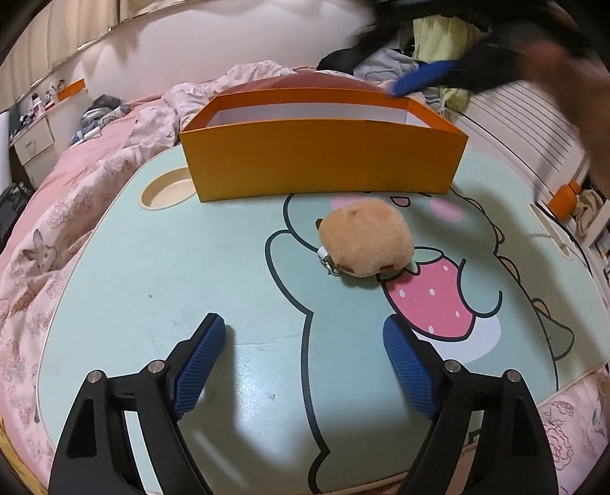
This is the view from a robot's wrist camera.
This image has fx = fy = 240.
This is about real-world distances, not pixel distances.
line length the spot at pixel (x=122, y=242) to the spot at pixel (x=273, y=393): 171mm.
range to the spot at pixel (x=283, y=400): 93mm.
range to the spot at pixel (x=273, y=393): 95mm.
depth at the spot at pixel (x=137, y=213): 186mm.
